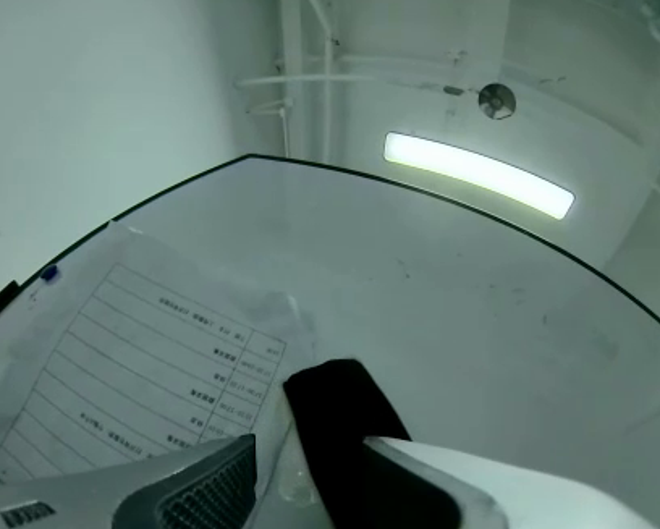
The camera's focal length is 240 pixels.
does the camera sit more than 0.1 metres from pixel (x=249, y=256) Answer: Yes.
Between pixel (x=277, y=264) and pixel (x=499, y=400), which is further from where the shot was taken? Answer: Pixel (x=277, y=264).
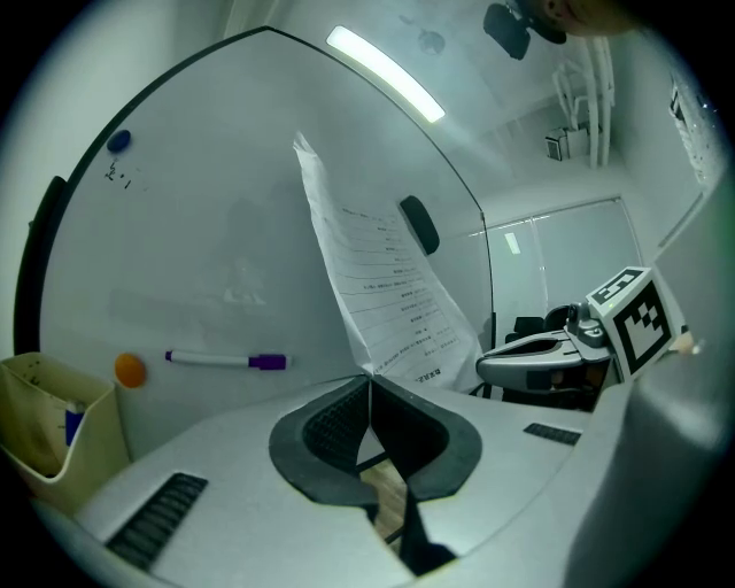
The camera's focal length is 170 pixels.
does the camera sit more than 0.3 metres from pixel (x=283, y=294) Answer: No.
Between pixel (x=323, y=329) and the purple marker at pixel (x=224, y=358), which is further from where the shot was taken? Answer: Pixel (x=323, y=329).
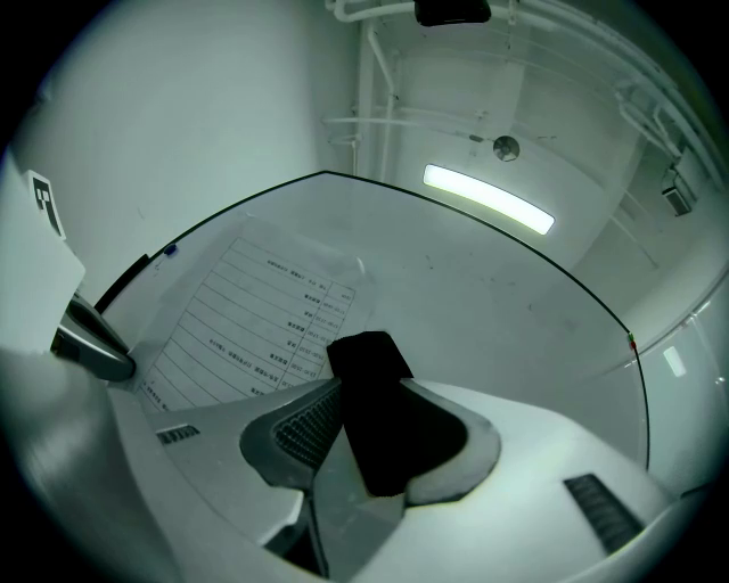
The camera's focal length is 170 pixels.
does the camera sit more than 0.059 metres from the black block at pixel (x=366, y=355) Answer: Yes.
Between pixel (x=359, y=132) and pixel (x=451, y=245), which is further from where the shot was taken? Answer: Pixel (x=359, y=132).
